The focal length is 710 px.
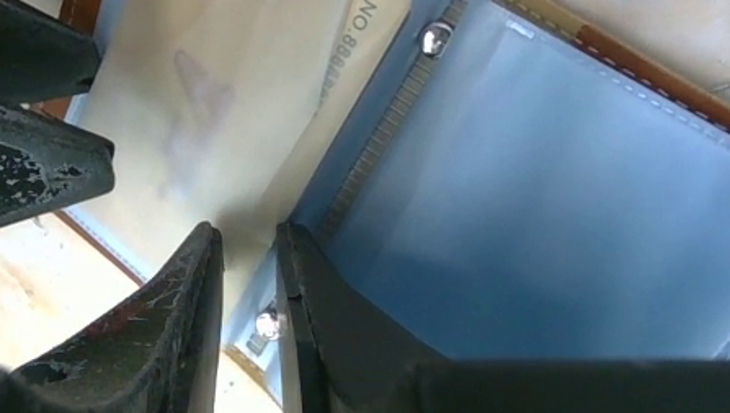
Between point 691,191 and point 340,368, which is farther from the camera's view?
point 691,191

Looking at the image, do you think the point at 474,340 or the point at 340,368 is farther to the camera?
the point at 474,340

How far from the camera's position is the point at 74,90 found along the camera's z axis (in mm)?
152

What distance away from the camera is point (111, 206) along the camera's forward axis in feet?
0.532

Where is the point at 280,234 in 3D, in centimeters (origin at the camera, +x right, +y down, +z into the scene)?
(-1.7, 0.5, 13.7)

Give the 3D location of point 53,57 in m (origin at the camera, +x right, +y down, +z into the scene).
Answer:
(-0.067, -0.032, 0.142)

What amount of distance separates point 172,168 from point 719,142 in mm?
102

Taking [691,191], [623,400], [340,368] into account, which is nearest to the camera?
[623,400]

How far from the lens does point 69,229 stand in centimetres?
17.8

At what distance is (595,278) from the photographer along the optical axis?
12.3 cm

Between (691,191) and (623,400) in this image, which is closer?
(623,400)

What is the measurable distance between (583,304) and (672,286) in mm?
14

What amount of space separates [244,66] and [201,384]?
0.216 ft

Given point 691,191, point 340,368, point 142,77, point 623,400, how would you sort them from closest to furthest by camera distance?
point 623,400 → point 340,368 → point 691,191 → point 142,77

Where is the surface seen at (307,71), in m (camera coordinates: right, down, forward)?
(-0.011, -0.026, 0.133)

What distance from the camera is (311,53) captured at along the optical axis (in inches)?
5.18

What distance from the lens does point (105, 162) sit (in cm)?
12.7

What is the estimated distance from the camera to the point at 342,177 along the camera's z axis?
0.447 feet

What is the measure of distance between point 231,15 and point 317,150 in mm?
32

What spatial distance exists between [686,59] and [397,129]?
4.8 centimetres

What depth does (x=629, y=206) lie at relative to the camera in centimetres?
12.0

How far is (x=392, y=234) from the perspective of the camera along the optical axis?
0.135 m

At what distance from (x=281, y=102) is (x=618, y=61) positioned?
60 millimetres
